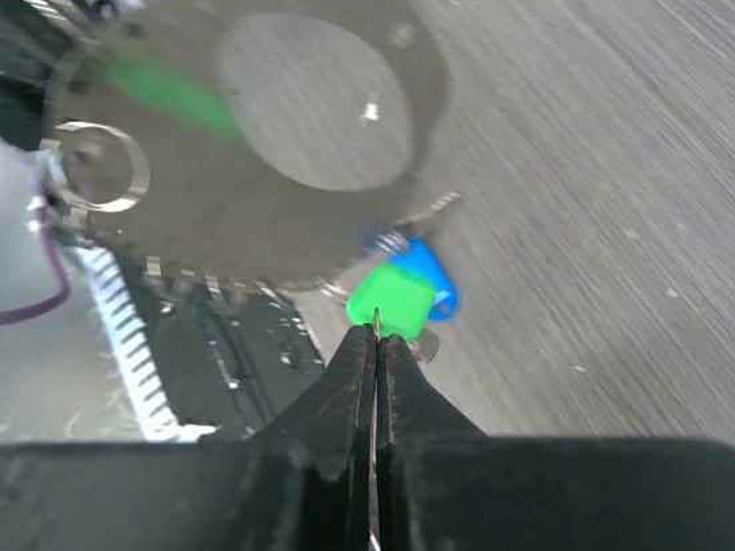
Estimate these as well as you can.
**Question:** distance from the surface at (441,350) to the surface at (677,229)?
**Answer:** 131 mm

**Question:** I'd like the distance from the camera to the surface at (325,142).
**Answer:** 362 mm

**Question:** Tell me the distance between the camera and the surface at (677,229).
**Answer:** 275 mm

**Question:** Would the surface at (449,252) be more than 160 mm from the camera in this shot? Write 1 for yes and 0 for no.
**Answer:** 1

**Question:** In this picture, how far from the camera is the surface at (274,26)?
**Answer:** 397 mm

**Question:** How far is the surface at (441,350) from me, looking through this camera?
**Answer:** 307 mm

